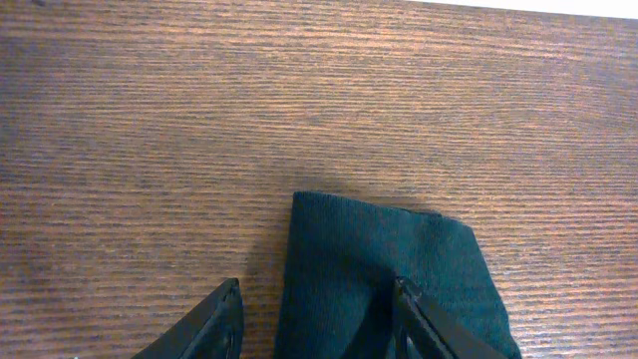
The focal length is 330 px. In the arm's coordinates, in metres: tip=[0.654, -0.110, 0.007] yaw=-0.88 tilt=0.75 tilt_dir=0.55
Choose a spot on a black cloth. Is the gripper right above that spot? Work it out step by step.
Black cloth: at (379, 279)
Spot straight below the gripper: (315, 294)
Gap right in the image ≈ 0.019 m
Gap up in the image ≈ 0.005 m
Image right, in the arm's axes = (cos(yaw), sin(yaw)) = (cos(-0.88), sin(-0.88)) = (0.637, -0.771)
Image up, in the arm's axes = (-sin(yaw), cos(yaw)) = (0.771, 0.637)
Move = gap right · image right + gap up · image up = 0.019 · (0.637, -0.771) + 0.005 · (0.771, 0.637) = (0.016, -0.011) m
New position = tip + move = (0.654, -0.110) + (0.016, -0.011) = (0.670, -0.121) m
Distance to move = √(0.016² + (-0.011)²) = 0.019 m
Lined up (within 0.02 m)? 0.019 < 0.02, so yes
